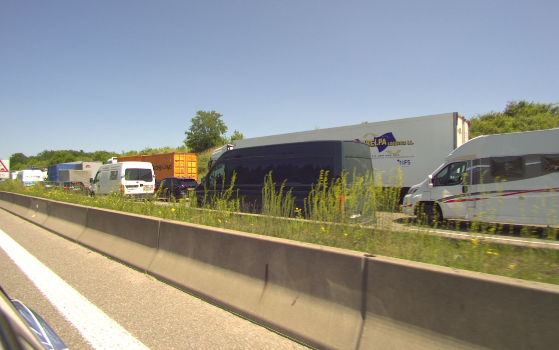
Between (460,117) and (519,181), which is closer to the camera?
(519,181)

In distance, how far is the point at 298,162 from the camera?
777cm

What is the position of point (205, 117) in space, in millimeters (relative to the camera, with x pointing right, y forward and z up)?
(-13041, 52464, 9811)

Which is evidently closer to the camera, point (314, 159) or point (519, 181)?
point (314, 159)

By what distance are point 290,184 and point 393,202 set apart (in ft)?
14.3

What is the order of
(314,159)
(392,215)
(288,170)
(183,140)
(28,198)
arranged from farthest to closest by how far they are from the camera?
(183,140) → (28,198) → (288,170) → (314,159) → (392,215)

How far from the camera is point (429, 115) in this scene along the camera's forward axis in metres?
12.4

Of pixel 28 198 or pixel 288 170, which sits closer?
pixel 288 170

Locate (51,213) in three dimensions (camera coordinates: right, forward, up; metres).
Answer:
(-6.85, 8.93, -1.12)

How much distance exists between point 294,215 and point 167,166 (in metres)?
21.6

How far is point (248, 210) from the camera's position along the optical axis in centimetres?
884

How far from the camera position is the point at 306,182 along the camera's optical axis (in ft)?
24.8

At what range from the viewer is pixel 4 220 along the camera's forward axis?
36.0ft

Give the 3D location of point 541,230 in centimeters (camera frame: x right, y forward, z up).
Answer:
(210, 242, -43)

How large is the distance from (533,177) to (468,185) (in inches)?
57.4

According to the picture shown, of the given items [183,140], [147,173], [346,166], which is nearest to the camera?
[346,166]

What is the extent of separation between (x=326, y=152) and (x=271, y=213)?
2238 millimetres

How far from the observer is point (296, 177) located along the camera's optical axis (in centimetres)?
777

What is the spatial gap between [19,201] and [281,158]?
1219cm

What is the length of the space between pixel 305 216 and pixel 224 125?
50.5 metres

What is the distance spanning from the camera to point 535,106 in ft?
95.6

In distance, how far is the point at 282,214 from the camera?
8.08 m

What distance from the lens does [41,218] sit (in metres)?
9.54
